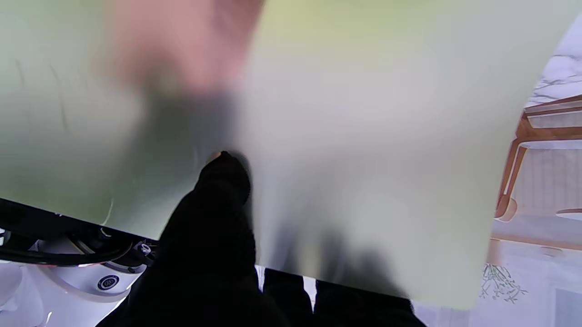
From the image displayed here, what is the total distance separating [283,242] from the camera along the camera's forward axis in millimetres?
113

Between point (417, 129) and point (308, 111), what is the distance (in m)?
0.048

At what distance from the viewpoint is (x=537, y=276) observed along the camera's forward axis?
424mm

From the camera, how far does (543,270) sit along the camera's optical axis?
42.0cm

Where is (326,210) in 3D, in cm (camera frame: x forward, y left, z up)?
(11.1, -1.8, -1.6)

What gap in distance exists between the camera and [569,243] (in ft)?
1.311

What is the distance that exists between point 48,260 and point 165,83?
0.123 metres

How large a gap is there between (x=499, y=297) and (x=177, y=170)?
0.612 metres

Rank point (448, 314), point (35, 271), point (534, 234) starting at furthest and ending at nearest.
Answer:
point (448, 314) → point (534, 234) → point (35, 271)

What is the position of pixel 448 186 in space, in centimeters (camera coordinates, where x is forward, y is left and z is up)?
(10.7, -7.0, -0.6)

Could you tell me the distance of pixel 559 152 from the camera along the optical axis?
41.8 cm

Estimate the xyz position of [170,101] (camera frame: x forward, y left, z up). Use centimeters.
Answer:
(12.1, 5.6, 3.5)

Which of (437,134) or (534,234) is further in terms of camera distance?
(534,234)

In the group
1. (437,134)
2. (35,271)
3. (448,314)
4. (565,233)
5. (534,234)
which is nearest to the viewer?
(437,134)

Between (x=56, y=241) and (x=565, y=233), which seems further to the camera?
(x=565, y=233)

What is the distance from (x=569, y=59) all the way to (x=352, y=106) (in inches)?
9.57

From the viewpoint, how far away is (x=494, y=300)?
1.521 ft

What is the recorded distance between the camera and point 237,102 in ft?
0.385

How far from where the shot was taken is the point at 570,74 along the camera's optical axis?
0.746 feet

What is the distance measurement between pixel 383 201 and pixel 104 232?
0.177m

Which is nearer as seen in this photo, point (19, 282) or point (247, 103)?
point (247, 103)

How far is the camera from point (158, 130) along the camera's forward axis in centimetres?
12.2

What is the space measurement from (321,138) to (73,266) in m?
0.164
